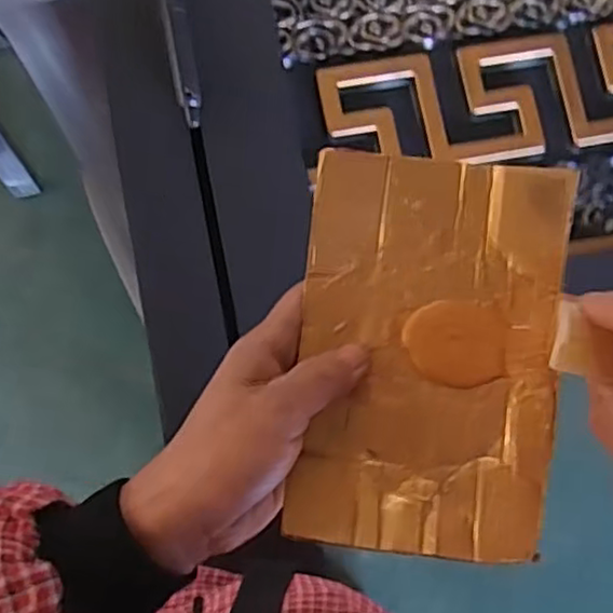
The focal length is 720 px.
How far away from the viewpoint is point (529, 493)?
0.978 ft

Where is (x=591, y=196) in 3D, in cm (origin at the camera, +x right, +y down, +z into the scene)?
(22.3, -8.5, 55.6)

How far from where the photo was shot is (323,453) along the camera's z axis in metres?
0.310

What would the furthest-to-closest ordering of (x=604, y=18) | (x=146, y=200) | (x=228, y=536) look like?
(x=604, y=18) > (x=146, y=200) > (x=228, y=536)

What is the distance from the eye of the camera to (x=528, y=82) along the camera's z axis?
22.15 inches

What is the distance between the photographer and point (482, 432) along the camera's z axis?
308 millimetres

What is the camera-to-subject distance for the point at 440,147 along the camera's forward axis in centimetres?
55.2

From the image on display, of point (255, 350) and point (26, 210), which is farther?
point (26, 210)

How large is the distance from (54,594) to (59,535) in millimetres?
26

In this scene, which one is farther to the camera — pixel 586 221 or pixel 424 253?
pixel 586 221

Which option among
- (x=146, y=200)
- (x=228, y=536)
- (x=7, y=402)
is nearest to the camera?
(x=228, y=536)

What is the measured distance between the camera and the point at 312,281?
0.316 m

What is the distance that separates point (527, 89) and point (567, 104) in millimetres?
34

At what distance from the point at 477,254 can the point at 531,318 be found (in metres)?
0.037

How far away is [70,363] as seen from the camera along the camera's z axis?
129.8cm

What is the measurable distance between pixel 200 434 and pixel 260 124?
0.317 metres

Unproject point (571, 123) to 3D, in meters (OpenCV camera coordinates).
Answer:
(0.209, -0.144, 0.563)

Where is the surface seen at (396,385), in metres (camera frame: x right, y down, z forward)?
(0.040, 0.035, 0.313)

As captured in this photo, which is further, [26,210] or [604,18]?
[26,210]

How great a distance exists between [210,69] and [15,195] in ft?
2.822

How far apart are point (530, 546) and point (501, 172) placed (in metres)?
0.159

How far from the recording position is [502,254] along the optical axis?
0.315 meters

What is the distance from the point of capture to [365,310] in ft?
1.040
